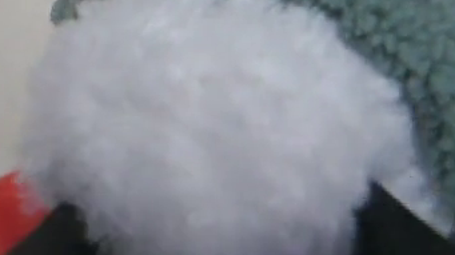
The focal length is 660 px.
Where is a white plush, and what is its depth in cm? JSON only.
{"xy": [212, 126], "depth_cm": 9.7}
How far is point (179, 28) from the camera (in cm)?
10.5
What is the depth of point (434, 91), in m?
0.107
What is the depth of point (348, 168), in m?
0.099
